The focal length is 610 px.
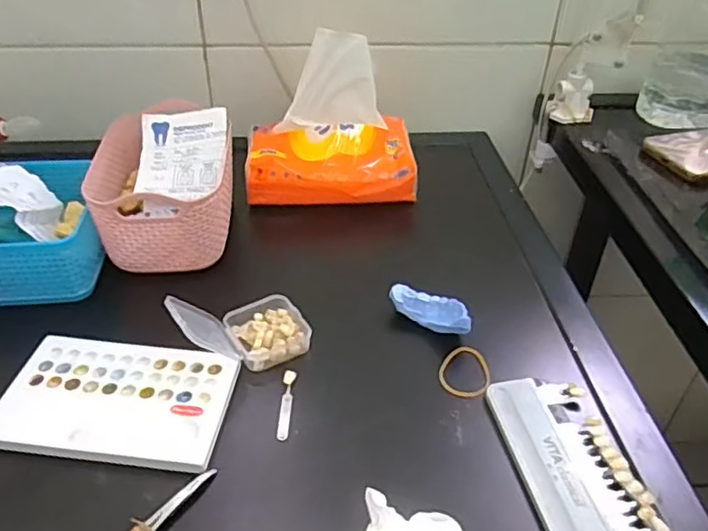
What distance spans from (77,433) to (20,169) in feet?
0.886

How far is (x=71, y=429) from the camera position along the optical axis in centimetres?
40.5

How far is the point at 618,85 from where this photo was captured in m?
0.708

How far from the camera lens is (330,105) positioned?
0.600m

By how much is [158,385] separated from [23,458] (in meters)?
0.094

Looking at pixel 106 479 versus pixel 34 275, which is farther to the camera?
pixel 34 275

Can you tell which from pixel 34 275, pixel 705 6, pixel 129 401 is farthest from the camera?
pixel 705 6

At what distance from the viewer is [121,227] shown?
19.66 inches

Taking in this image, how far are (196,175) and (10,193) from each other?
158 mm

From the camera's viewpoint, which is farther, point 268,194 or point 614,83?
point 614,83

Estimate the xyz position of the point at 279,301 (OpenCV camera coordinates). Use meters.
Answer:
(-0.060, 0.029, 0.493)

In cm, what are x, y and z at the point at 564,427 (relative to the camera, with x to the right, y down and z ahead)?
(14.3, 11.0, 41.8)

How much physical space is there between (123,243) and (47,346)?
0.103 metres

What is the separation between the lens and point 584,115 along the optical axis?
67.7cm

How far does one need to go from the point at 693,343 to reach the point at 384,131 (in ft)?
1.115

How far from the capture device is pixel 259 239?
655 mm

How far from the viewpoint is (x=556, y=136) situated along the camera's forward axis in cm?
69.4

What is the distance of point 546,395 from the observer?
1.444 ft

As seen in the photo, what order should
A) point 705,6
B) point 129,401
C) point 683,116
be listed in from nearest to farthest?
point 129,401
point 705,6
point 683,116

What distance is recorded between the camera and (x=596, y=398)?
17.58 inches

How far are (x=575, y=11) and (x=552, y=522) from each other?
0.541m

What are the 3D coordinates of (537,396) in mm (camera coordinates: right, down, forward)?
(131, 94, 438)

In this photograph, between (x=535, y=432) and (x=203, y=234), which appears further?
(x=203, y=234)
